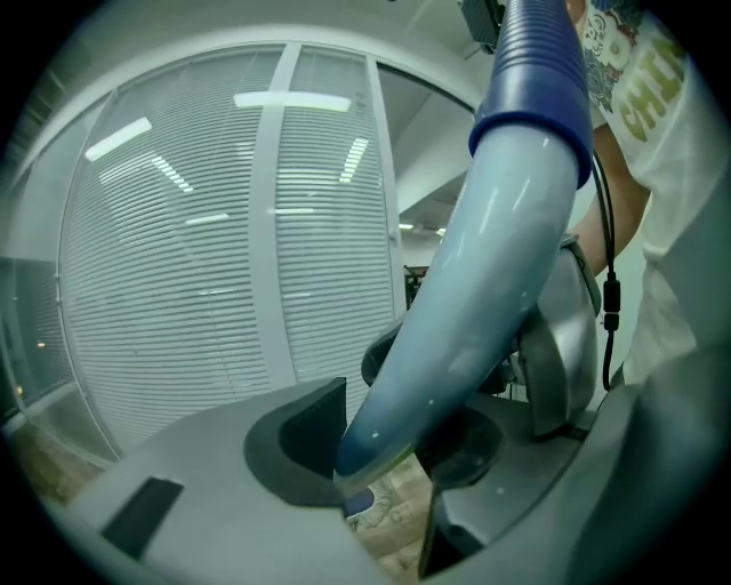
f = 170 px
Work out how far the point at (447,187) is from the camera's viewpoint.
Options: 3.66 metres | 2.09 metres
2.09 metres
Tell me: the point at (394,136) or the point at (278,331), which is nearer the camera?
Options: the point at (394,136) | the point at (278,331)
the point at (278,331)
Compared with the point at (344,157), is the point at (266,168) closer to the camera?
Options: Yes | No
Yes
